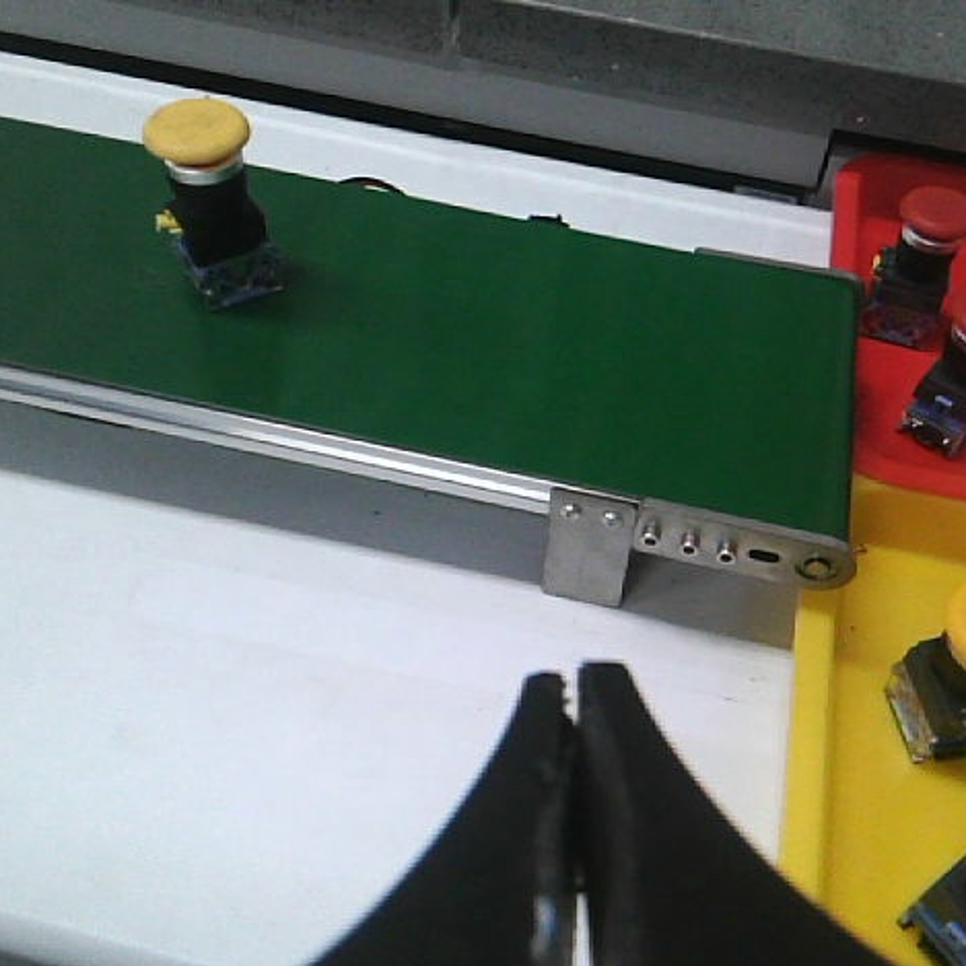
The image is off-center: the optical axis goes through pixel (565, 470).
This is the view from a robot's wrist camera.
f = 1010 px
Input: What are the coordinates, in centimeters, of the red button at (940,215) in a camera-centered frame with axes x right, y down, z forward?
Output: (17.6, -12.0, 48.0)
